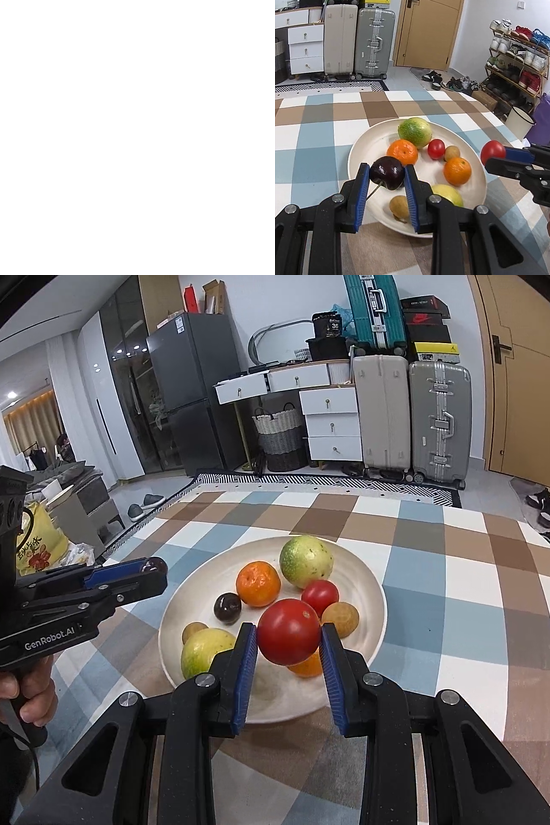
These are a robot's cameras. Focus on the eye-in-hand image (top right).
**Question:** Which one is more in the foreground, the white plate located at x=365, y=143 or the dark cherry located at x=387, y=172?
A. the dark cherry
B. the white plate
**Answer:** A

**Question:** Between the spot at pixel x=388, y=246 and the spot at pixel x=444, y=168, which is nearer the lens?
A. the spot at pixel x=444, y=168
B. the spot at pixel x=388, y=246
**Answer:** B

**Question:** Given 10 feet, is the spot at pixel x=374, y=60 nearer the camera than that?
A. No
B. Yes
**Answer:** B

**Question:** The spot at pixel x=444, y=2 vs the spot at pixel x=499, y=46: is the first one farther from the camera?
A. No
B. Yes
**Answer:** B

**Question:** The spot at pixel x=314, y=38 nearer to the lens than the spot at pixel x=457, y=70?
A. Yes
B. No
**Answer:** A

